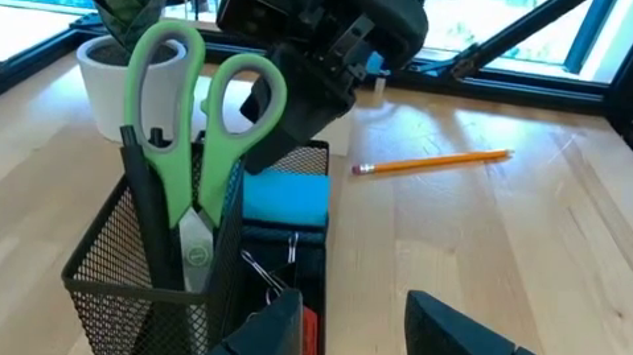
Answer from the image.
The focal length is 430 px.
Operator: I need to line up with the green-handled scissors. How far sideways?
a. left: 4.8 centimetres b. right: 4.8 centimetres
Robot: a.
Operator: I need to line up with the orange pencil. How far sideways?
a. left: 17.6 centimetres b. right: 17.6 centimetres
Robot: b.
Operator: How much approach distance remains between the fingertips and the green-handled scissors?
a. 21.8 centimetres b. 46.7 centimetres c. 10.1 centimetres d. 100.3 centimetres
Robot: c.
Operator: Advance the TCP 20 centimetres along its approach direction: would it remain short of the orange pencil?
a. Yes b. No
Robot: a.
